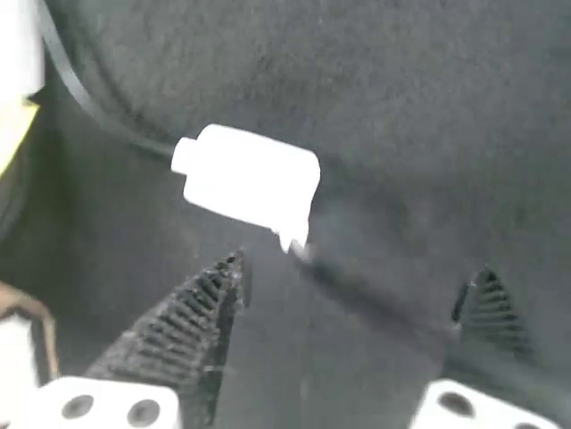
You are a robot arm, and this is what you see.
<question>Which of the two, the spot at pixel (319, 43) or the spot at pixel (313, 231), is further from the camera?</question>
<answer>The spot at pixel (313, 231).</answer>
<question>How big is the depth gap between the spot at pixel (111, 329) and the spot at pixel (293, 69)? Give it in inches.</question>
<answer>2.1 inches.</answer>
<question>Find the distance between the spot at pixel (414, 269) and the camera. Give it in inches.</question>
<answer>7.5 inches.</answer>
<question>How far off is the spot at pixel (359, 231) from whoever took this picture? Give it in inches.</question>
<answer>7.2 inches.</answer>
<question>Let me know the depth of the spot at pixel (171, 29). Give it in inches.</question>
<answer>6.1 inches.</answer>
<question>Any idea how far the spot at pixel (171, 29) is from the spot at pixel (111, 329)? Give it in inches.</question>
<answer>5.9 inches.</answer>
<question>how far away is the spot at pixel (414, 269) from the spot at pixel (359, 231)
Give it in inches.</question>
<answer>1.3 inches.</answer>
